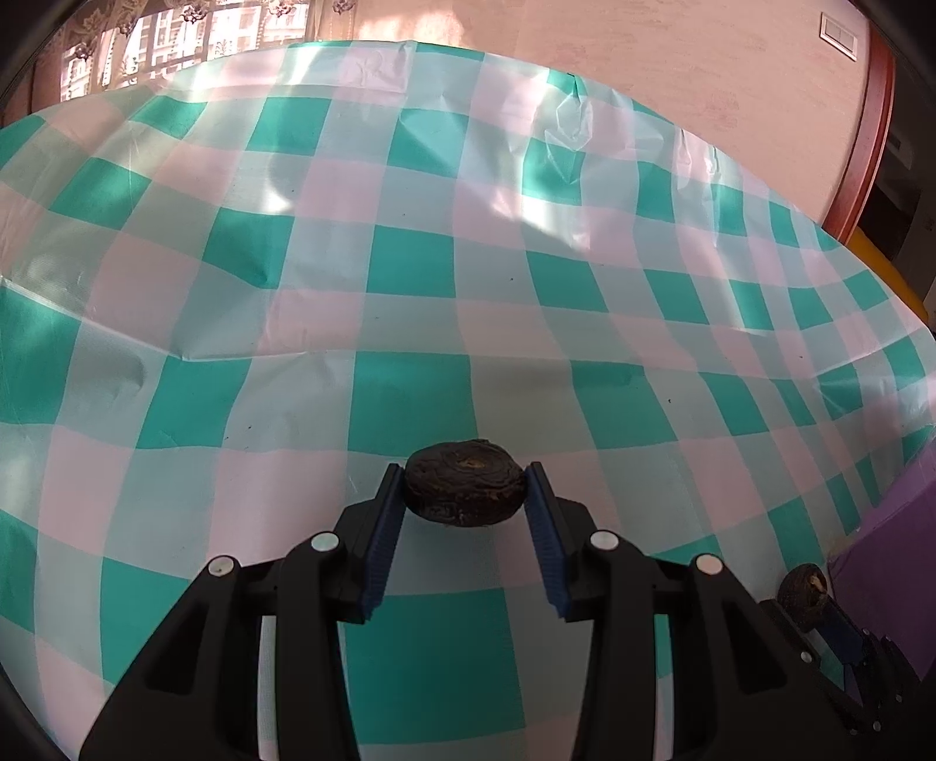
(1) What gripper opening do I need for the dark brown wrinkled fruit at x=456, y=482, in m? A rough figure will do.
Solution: The estimated width of the dark brown wrinkled fruit at x=456, y=482 is 0.04 m.
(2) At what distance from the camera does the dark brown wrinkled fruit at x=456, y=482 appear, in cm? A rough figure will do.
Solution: Along the camera's viewing axis, the dark brown wrinkled fruit at x=456, y=482 is 11 cm out.
